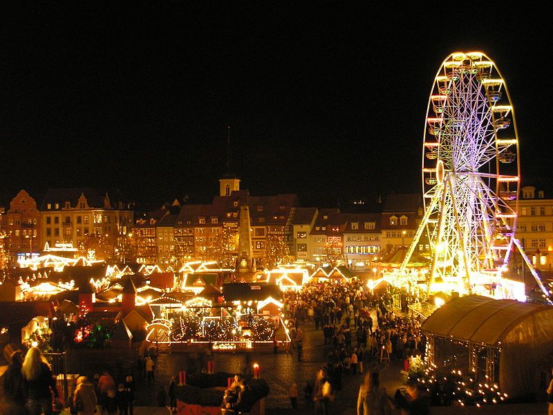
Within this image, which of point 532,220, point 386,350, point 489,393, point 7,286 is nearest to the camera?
point 489,393

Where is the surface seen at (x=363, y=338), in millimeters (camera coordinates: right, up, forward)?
(3210, -4808, 23078)

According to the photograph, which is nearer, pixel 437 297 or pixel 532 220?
pixel 437 297

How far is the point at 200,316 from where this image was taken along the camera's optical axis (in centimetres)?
2669

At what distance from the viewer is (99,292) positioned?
1240 inches

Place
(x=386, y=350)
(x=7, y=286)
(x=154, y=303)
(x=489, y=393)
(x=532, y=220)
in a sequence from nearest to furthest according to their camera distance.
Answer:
(x=489, y=393) → (x=386, y=350) → (x=154, y=303) → (x=7, y=286) → (x=532, y=220)

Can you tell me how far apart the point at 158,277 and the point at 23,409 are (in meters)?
32.2

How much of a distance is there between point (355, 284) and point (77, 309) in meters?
18.7

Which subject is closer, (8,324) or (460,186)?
(8,324)

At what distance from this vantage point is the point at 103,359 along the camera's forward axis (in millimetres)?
21625

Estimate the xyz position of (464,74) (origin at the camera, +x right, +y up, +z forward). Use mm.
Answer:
(9090, 6445, 30453)

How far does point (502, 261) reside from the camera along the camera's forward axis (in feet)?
115

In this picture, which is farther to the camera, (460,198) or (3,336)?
(460,198)

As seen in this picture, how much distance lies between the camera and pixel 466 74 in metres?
30.7

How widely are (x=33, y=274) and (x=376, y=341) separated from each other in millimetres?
30243

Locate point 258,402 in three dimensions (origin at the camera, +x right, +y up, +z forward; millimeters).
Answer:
(-355, -3770, 12180)

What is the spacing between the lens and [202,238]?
78688 millimetres

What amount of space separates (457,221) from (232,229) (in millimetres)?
50263

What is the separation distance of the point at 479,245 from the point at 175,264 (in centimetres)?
4156

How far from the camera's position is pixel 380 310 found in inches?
1227

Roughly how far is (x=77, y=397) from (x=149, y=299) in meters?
20.0

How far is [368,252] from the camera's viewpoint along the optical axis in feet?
226

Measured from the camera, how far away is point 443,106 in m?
31.2
